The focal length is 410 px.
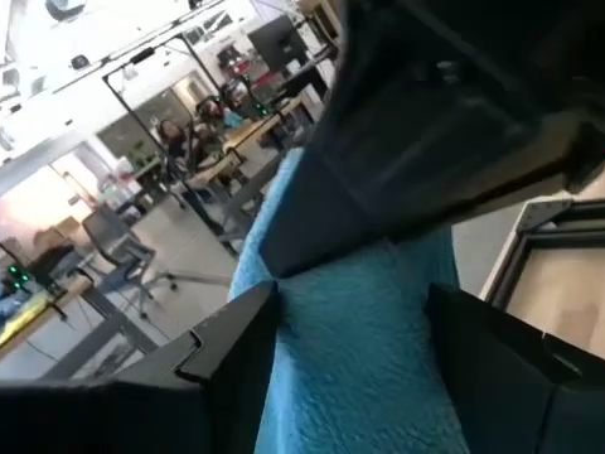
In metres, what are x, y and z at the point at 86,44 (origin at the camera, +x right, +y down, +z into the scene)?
(-1.998, -1.687, 3.863)

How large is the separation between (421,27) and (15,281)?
139.26 inches

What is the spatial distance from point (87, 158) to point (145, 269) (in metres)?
1.25

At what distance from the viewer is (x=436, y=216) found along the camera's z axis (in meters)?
0.09

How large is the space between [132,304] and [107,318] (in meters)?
0.92

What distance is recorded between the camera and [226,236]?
12.379ft

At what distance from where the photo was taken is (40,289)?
267.3cm

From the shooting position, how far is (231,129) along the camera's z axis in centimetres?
360.3

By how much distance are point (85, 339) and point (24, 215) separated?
1.85 m

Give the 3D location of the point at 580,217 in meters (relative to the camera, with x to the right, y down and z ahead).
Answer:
(0.363, -0.012, 0.511)

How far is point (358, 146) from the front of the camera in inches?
3.57

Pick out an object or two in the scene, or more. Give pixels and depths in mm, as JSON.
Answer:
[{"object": "blue towel", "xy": [357, 341], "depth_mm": 94}]

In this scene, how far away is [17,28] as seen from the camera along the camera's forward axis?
140.81 inches

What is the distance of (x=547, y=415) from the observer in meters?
0.06

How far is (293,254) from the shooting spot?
0.345 feet

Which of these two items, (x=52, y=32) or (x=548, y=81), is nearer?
(x=548, y=81)

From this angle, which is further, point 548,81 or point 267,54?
point 267,54

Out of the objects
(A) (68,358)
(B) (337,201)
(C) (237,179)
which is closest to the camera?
(B) (337,201)
